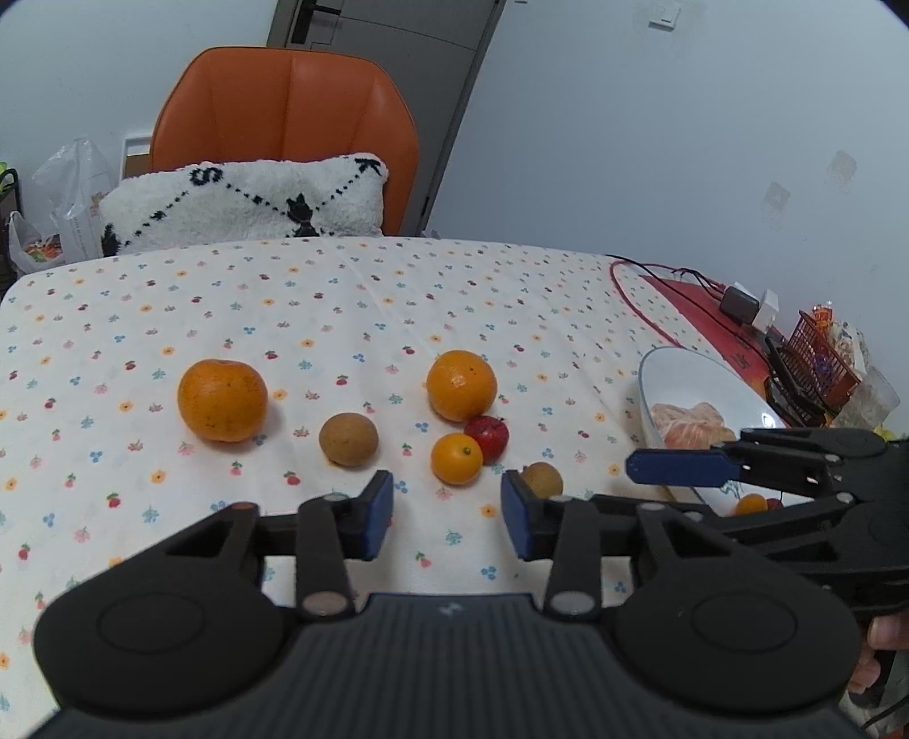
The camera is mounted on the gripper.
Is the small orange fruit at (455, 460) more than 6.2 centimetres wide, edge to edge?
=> No.
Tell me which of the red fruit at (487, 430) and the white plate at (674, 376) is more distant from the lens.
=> The white plate.
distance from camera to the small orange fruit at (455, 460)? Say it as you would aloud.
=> Twenty centimetres.
